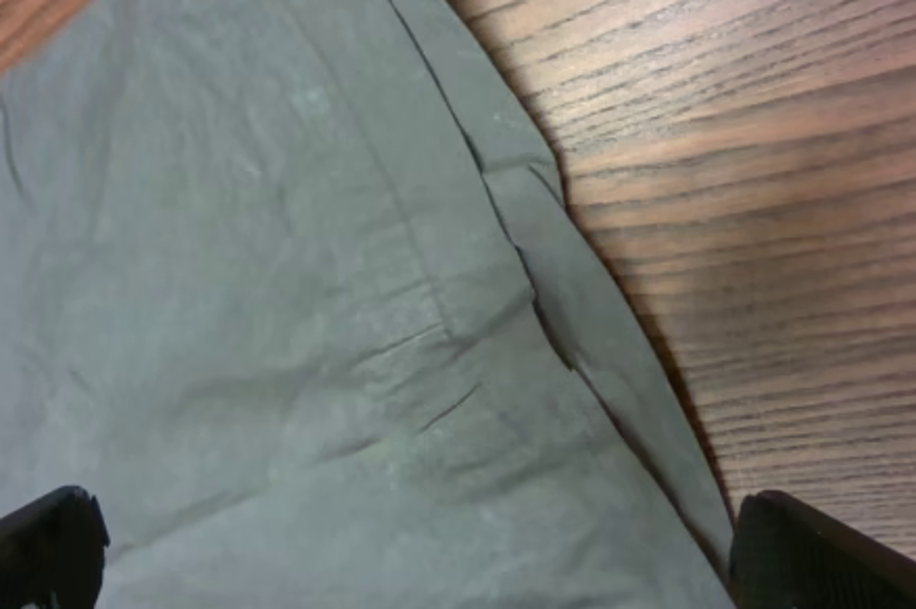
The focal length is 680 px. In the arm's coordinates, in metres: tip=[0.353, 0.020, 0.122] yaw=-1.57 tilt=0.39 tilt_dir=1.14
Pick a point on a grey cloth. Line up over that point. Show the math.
Grey cloth: at (211, 288)
Going straight down, the gripper lands at: (567, 282)
Gap right in the image ≈ -0.139 m
Gap up in the image ≈ -0.017 m
Image right, in the arm's axes = (cos(yaw), sin(yaw)) = (cos(-1.57), sin(-1.57)) = (0.001, -1.000)
Image up, in the arm's axes = (-sin(yaw), cos(yaw)) = (1.000, 0.001)
Move = gap right × image right + gap up × image up = -0.139 × (0.001, -1.000) + (-0.017) × (1.000, 0.001) = (-0.017, 0.139) m
Target = tip + move = (0.353, 0.020) + (-0.017, 0.139) = (0.336, 0.159) m
Distance to move = √((-0.017)² + 0.139²) = 0.140 m
Lined up to begin with (within 0.02 m)? 0.140 ≥ 0.02, so no
